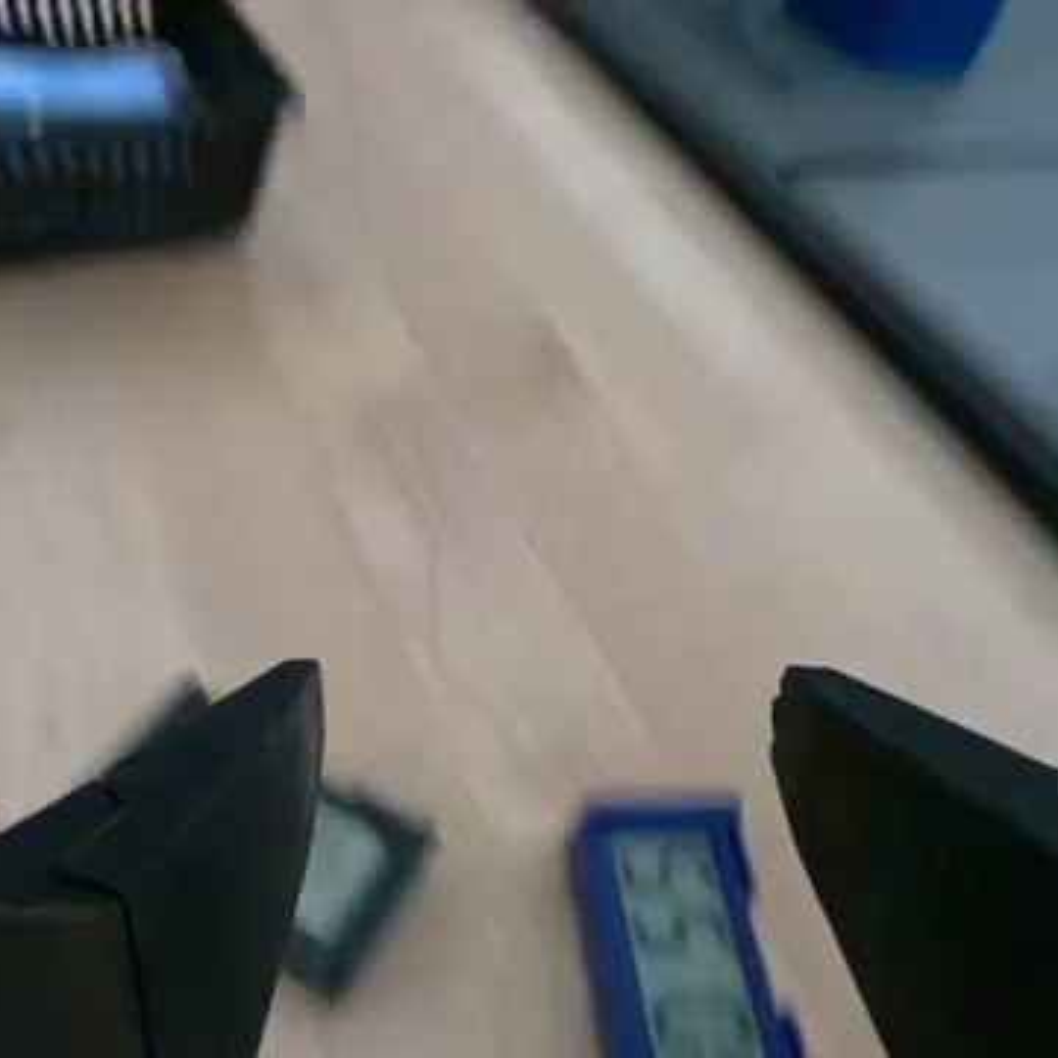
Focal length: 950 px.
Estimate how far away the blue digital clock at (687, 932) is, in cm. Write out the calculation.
True span ≈ 3.2 cm
Opposite edges: (586, 950), (751, 921)
Span in the image = √((751 - 586)² + (950 - 921)²) = 168 px
Depth = focal length × true span / span in the image = 950 × 3.2 / 168 = 18.1 cm
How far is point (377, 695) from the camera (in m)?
0.214
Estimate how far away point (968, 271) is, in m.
2.097
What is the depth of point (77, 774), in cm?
19.0
